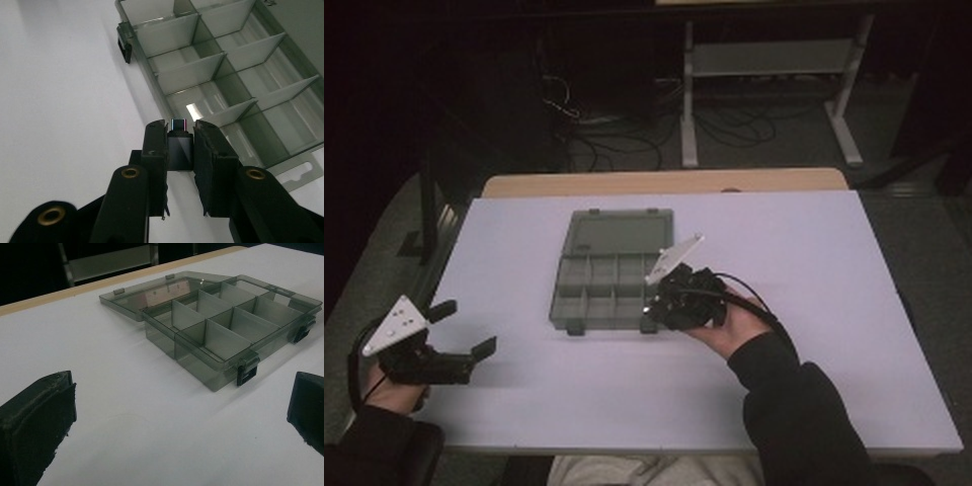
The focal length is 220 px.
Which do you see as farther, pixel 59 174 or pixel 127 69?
pixel 127 69

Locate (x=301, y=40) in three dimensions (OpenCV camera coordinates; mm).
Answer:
(158, -93, 252)

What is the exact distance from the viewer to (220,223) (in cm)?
17.4

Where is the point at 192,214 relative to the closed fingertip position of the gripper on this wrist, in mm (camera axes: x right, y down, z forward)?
(18, 67, 63)

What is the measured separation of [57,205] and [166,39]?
19.2 centimetres

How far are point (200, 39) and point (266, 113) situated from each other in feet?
0.318

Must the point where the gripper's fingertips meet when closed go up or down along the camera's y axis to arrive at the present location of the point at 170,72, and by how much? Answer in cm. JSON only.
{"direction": "up", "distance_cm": 4.6}

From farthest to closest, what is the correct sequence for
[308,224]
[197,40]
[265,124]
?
[197,40] → [265,124] → [308,224]

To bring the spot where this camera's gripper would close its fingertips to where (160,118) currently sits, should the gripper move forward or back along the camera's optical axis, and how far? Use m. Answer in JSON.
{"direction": "forward", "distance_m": 0.094}

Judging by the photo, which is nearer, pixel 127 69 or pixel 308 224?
pixel 308 224

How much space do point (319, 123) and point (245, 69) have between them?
0.087 meters

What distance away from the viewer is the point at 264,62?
0.769 ft

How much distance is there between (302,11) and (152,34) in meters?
0.200

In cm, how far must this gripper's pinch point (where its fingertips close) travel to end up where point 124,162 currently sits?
9.0

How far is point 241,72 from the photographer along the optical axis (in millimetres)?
231

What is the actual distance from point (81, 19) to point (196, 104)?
16.4 cm

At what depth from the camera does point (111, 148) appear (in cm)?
19.2

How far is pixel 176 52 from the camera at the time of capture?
0.235 metres

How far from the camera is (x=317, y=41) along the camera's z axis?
252mm

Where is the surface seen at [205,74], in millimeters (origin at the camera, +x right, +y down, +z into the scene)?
(41, -44, 207)

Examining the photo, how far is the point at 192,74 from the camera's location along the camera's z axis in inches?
7.74

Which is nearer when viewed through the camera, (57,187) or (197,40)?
(57,187)

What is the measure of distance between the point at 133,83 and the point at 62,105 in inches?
2.78

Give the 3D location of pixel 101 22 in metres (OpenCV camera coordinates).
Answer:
(-0.069, -0.112, 0.248)

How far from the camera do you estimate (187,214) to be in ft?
0.576

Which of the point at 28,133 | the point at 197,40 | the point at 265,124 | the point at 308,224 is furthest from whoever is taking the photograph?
the point at 197,40

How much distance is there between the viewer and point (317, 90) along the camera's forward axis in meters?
0.190
